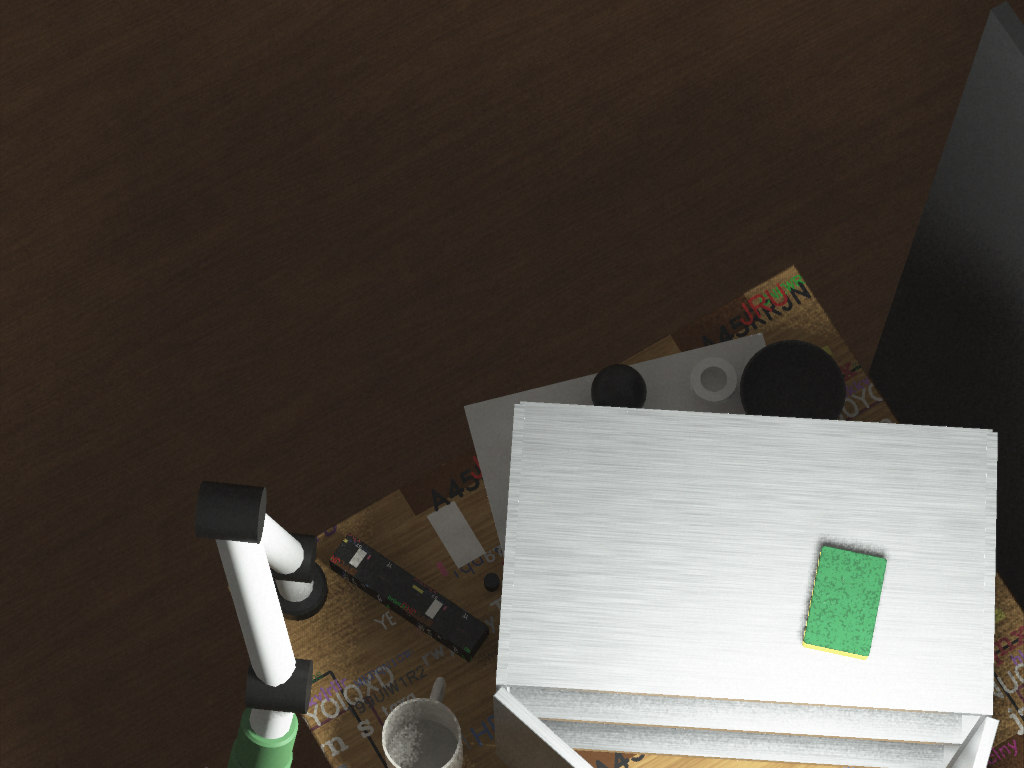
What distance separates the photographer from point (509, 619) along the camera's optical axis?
3308 millimetres

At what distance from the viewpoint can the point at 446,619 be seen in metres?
3.608

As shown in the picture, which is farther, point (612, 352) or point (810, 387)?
point (612, 352)

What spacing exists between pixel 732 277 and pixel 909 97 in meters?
0.398

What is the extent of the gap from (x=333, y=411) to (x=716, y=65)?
2.603 ft

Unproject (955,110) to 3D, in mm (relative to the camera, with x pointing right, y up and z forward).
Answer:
(670, 413, 4703)

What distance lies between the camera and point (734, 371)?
3723 millimetres

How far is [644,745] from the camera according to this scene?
141.44 inches

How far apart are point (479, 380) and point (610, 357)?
0.643ft

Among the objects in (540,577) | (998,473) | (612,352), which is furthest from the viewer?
(612,352)

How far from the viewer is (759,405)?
12.207ft

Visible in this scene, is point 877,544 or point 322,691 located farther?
point 322,691

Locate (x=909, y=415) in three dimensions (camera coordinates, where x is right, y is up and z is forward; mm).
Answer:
(573, -45, 4488)

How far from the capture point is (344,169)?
467.9cm

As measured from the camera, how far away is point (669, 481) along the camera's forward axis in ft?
11.003

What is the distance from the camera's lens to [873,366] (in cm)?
452.9

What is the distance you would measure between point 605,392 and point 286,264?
107.6cm
